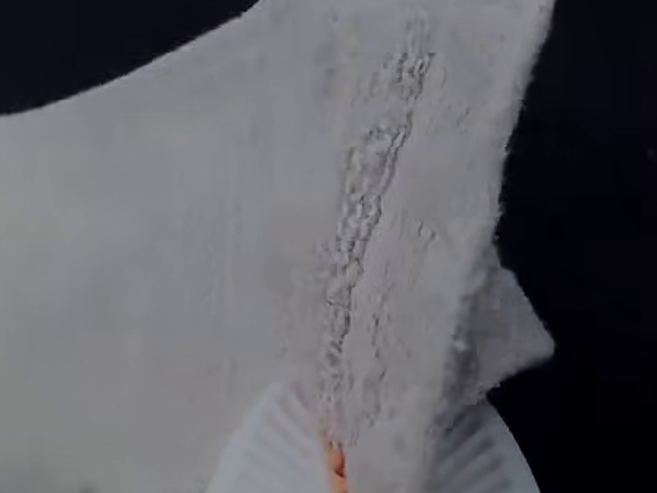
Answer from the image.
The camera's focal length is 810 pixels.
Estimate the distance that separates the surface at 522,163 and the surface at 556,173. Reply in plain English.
The surface at 522,163 and the surface at 556,173 are 0.4 inches apart.
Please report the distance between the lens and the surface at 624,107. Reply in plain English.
Seen from the camera, the surface at 624,107 lies at a depth of 8.9 inches.
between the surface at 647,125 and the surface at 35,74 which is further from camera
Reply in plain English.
Checking the surface at 647,125 against the surface at 35,74, the farther from the camera turns out to be the surface at 35,74.
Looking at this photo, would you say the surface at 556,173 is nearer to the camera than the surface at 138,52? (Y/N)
Y
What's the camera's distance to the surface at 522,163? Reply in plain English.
The image puts the surface at 522,163 at a depth of 9.0 inches.
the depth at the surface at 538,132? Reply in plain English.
From where the picture was taken, the surface at 538,132 is about 9.1 inches away.
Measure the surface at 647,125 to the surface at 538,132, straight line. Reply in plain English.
The surface at 647,125 and the surface at 538,132 are 1.3 inches apart.
